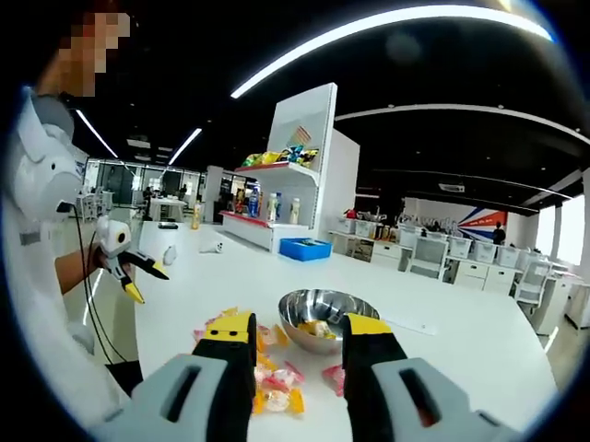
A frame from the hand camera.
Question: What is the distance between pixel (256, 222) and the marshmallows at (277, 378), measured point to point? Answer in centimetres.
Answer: 98.2 centimetres

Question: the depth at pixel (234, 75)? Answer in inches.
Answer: 82.3 inches

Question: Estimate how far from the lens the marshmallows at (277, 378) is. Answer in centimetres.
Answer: 21.7 centimetres

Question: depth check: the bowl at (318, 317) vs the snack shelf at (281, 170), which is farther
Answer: The snack shelf

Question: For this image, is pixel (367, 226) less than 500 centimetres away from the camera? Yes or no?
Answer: Yes

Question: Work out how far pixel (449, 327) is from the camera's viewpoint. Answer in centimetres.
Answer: 39.5 centimetres

